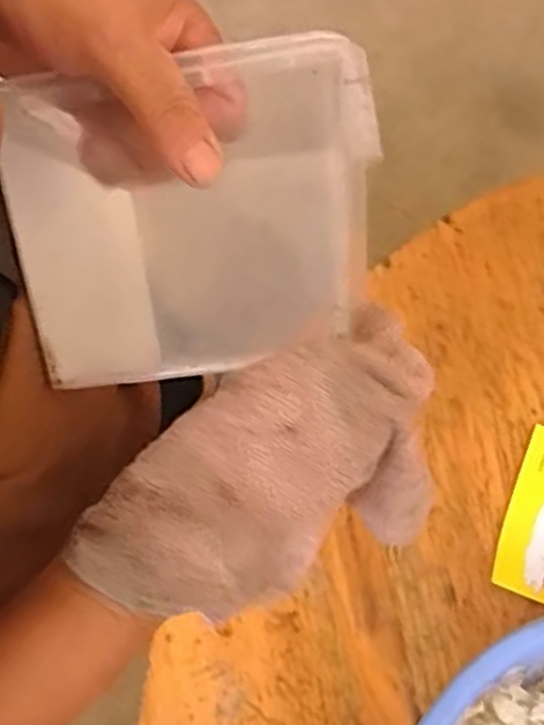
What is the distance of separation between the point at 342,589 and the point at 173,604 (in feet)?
1.24

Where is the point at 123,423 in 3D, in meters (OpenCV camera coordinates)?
(-0.078, 0.033, 0.416)

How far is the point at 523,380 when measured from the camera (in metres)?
0.70

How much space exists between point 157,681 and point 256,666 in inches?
3.18

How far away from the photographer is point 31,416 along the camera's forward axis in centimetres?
32.7

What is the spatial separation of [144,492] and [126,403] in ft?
0.44

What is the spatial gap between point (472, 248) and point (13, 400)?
0.52 m

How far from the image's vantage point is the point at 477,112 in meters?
1.53

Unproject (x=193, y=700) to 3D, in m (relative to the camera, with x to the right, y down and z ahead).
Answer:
(-0.063, 0.275, 0.624)

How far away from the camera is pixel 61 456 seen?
0.34 metres

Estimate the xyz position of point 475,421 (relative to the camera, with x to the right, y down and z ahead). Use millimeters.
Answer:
(181, 55, 689)

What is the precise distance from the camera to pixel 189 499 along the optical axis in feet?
0.94

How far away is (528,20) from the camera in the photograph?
4.997 ft

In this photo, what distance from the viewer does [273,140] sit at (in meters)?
0.47

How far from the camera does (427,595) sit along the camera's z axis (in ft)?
2.13

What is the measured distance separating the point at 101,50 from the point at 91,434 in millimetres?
173

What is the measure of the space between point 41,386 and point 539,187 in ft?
1.90

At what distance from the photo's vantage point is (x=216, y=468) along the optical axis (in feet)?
0.94
